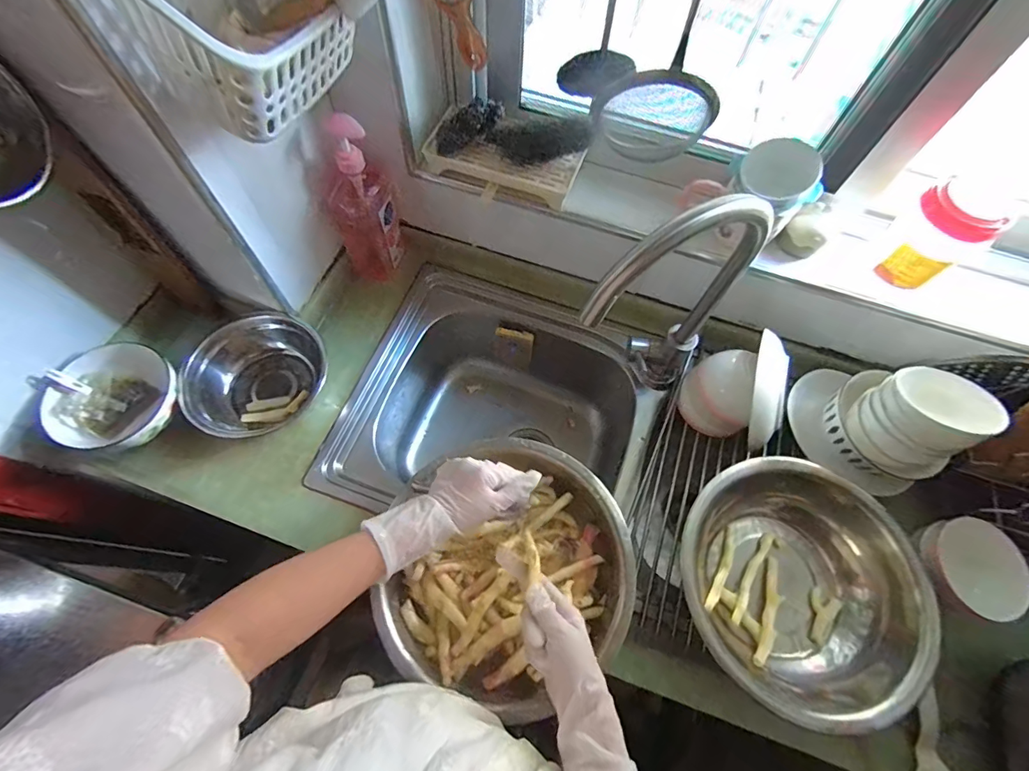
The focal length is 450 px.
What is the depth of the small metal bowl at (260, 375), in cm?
66.1
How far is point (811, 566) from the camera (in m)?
0.506
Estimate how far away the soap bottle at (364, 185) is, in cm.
67.2
